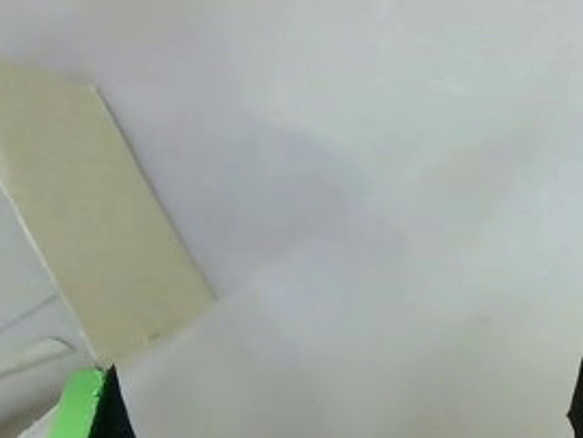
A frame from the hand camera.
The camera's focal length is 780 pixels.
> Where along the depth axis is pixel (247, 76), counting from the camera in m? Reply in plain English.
It's roughly 0.246 m from the lens.
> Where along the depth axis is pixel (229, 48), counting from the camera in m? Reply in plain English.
It's roughly 0.247 m from the lens.
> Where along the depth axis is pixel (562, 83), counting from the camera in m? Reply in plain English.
It's roughly 0.228 m from the lens.
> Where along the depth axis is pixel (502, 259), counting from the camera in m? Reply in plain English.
It's roughly 0.232 m from the lens.
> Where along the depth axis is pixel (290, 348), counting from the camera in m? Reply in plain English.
It's roughly 0.244 m from the lens.
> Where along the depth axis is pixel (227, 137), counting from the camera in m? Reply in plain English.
It's roughly 0.247 m from the lens.
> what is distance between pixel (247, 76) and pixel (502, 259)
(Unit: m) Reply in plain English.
It's about 0.098 m.
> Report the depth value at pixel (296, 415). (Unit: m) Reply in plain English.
0.244 m from the camera.
